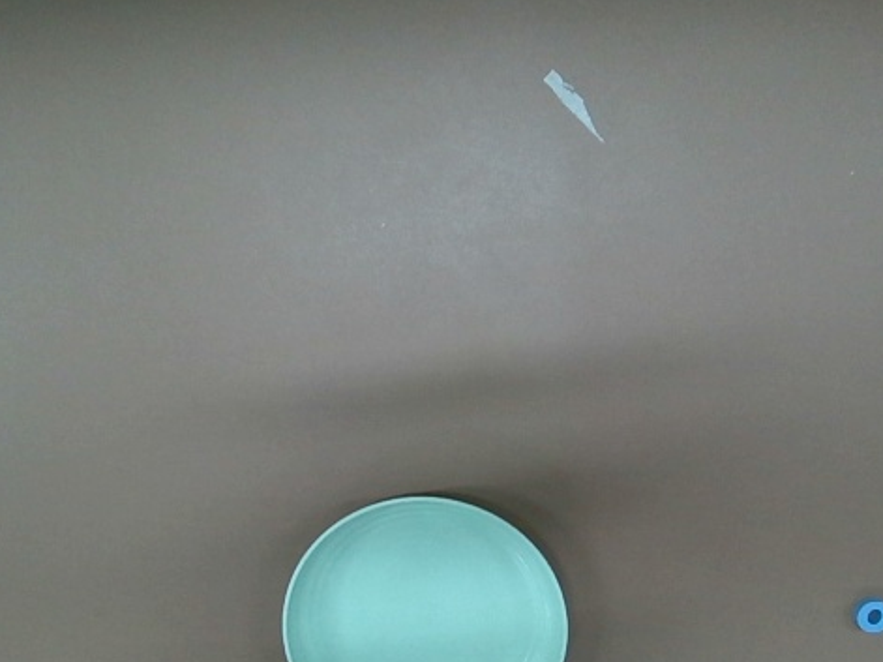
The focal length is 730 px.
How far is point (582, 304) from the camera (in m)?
0.484
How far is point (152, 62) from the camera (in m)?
0.460
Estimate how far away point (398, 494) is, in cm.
51.4
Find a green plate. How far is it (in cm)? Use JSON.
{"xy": [426, 629], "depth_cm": 52.8}
